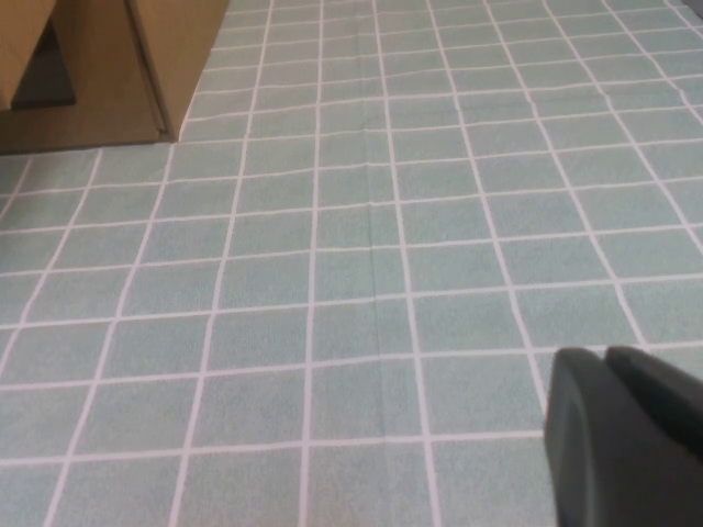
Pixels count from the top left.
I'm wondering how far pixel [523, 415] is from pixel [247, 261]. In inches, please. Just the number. 6.4
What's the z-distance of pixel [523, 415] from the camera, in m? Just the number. 0.259
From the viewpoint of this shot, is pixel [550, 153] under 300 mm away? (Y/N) N
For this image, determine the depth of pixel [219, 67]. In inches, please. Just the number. 21.0
